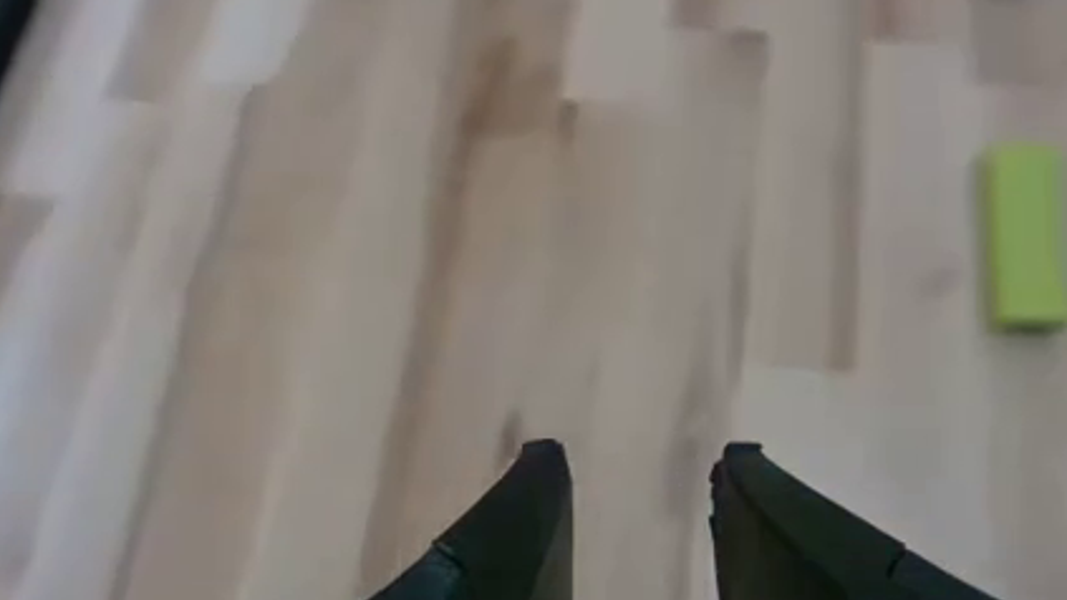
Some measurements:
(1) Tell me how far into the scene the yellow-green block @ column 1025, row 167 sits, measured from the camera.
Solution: 31.9 centimetres
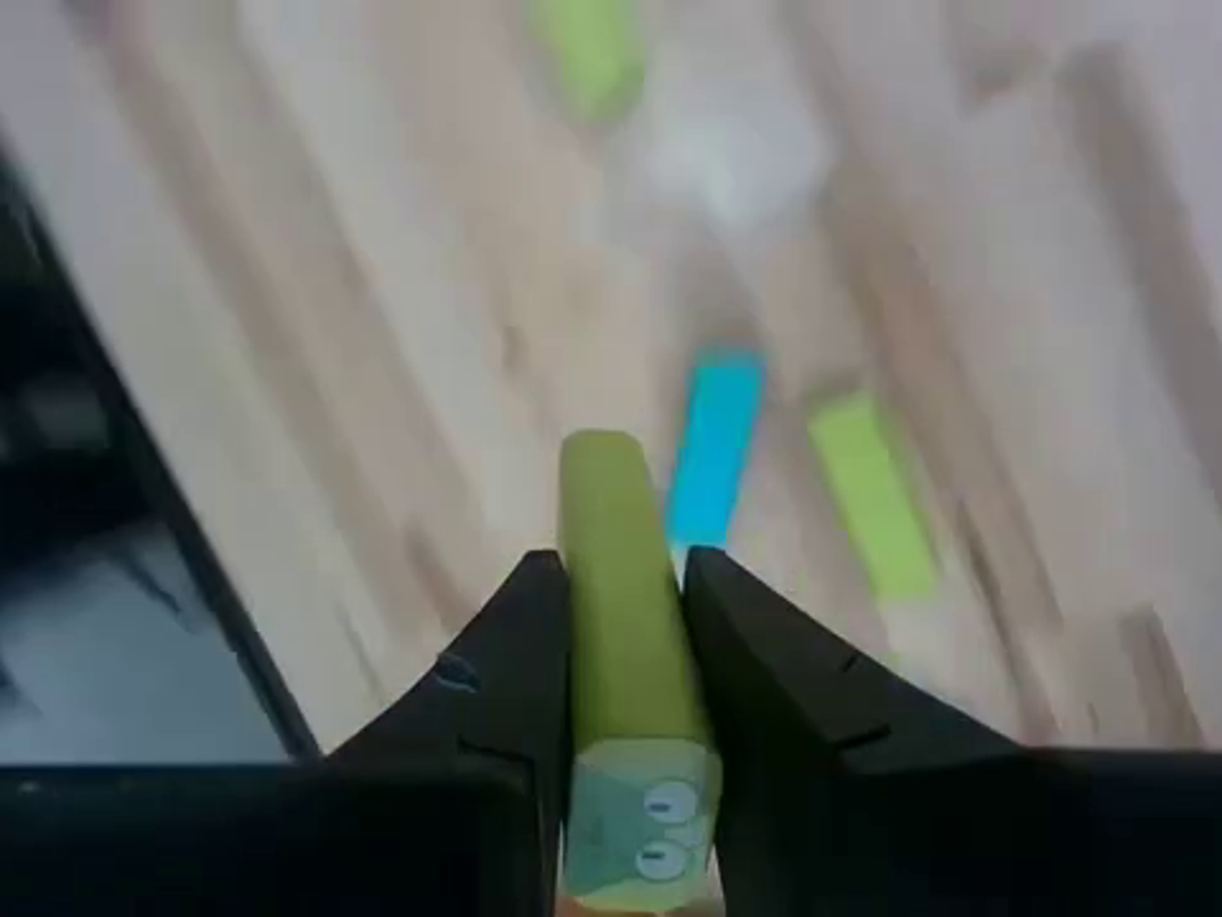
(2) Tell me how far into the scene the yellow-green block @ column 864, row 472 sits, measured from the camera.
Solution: 29.0 centimetres
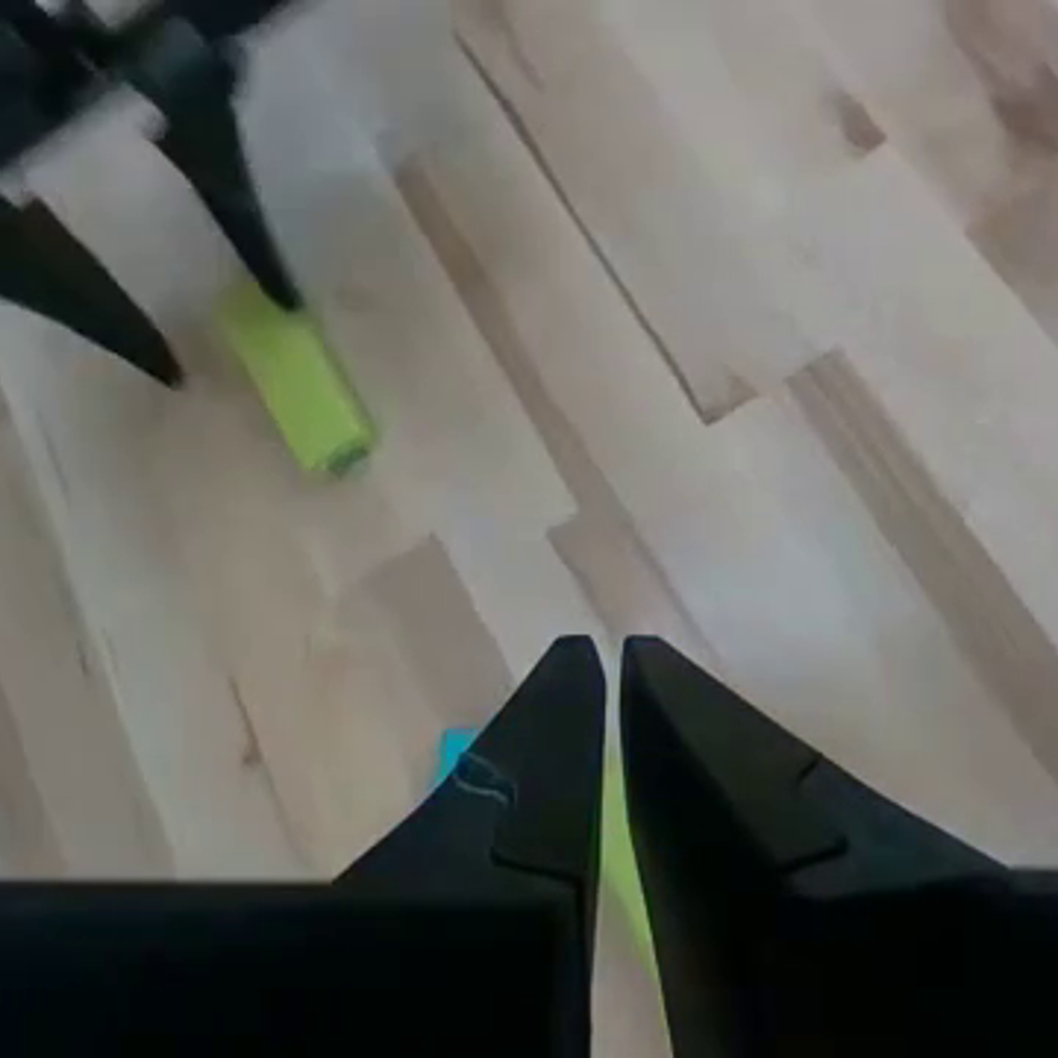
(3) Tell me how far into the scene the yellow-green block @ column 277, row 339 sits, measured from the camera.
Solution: 31.8 centimetres
